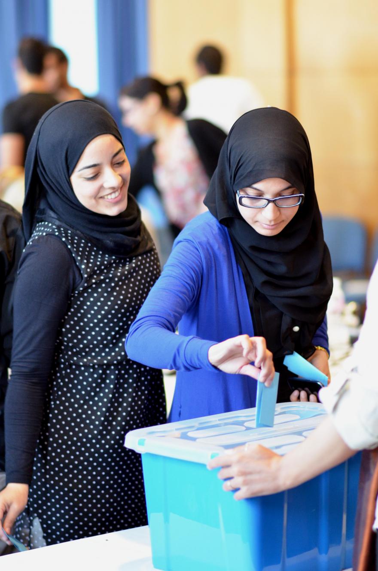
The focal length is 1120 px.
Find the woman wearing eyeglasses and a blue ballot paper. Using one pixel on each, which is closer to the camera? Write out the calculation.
Woman wearing eyeglasses: pixel (242, 274), depth: about 241.9 cm
Blue ballot paper: pixel (266, 403), depth: about 211.9 cm
Comparison: 211.9 < 241.9
Closer: blue ballot paper
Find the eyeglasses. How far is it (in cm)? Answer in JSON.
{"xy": [266, 201], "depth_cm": 233.2}
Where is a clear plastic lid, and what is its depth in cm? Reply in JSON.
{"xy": [227, 432], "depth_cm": 211.2}
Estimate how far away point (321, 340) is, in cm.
259.3
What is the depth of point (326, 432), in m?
1.886
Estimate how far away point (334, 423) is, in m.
1.854
